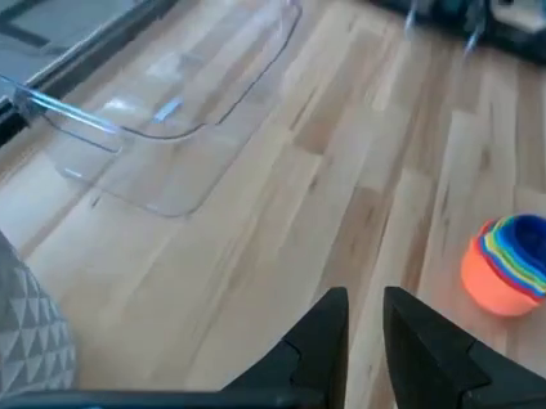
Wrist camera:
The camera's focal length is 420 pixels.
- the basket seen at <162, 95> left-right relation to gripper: left
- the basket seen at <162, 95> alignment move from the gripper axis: left: 20.0 cm; up: 4.4 cm
